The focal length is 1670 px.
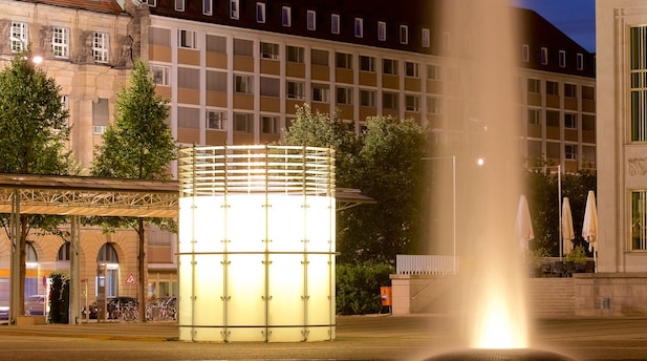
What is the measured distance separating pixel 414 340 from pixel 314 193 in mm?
4511

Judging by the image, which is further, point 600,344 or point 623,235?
point 623,235

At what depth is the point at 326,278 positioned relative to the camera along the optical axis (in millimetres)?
42773

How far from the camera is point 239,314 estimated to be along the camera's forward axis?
41.7 metres

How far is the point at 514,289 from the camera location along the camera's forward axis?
22.4 m

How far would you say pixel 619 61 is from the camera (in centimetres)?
6904

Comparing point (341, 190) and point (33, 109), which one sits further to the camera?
point (33, 109)

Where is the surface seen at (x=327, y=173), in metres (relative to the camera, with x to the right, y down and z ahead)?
(0.11, -0.17, 42.48)

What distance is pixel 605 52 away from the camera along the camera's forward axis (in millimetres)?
69111

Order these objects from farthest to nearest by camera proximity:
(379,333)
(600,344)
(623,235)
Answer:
(623,235) → (379,333) → (600,344)

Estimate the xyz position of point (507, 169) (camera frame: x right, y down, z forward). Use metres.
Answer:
(2.55, -0.15, 23.10)

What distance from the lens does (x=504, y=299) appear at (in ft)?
73.3

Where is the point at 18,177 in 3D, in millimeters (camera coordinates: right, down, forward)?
(-10531, -93, 57825)

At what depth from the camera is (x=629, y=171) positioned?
2701 inches

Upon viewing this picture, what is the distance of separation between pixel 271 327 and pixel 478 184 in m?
19.2

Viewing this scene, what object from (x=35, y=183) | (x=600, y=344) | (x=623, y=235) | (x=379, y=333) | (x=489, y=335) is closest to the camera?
(x=489, y=335)

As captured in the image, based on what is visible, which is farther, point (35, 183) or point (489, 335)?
point (35, 183)

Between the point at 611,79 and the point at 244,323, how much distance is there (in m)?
31.6

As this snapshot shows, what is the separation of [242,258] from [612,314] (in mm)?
28675

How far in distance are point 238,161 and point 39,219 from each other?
128 feet

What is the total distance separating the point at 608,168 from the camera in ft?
227

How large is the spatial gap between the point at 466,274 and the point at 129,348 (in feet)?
41.2

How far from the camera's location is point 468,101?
2369 cm
